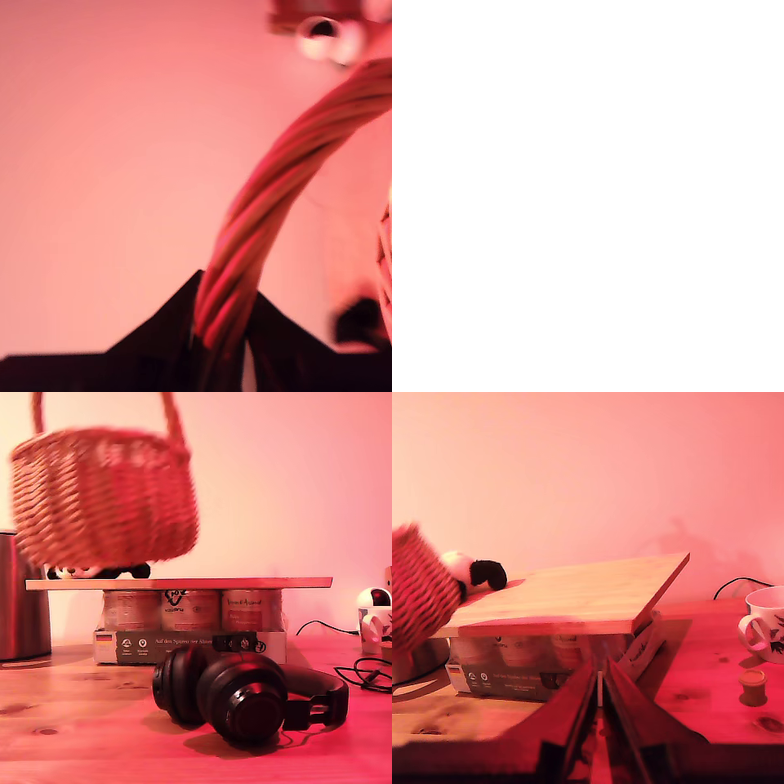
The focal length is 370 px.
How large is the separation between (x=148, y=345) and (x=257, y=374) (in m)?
0.026

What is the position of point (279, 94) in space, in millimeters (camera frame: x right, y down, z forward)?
(167, -203, 738)

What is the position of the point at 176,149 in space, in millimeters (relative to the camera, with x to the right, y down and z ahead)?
(-34, -83, 665)

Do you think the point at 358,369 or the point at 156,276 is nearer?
the point at 358,369

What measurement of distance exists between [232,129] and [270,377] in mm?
643

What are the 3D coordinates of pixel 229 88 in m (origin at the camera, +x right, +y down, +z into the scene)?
(0.066, -0.210, 0.726)

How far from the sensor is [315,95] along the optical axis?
0.747 m

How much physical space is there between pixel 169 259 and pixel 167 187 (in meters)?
0.125

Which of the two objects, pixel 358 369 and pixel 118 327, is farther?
pixel 118 327

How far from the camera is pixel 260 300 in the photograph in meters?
0.105

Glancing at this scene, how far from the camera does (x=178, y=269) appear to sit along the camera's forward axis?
58.7 cm

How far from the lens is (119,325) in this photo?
1.796 feet

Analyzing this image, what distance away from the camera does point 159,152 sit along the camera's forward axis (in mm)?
660

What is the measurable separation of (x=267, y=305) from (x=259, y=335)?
1.7cm

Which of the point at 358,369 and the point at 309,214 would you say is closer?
the point at 358,369

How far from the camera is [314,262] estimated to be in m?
0.625

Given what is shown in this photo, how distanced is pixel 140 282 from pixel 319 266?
0.988 feet

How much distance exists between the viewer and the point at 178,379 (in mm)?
84

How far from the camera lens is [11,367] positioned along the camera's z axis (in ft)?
0.185

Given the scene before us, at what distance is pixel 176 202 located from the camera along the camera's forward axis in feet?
2.061
